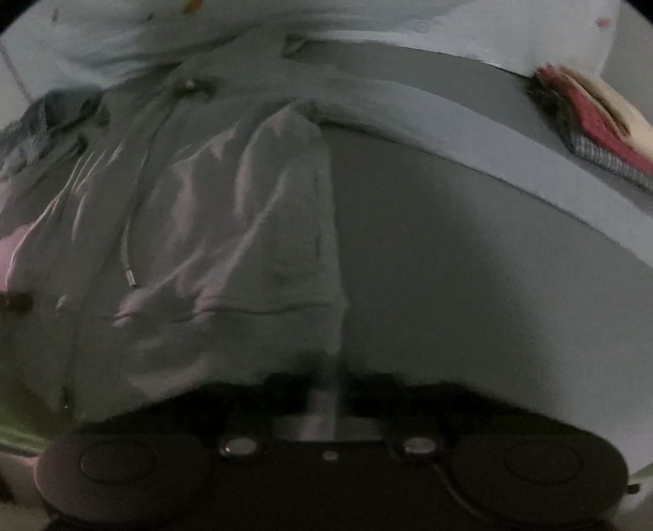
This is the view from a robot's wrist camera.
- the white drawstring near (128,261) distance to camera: 0.244m.
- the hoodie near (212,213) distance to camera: 0.252m.
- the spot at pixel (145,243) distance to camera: 0.251m.
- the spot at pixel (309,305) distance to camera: 0.199m.
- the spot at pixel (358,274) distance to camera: 0.211m.
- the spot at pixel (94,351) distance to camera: 0.189m.
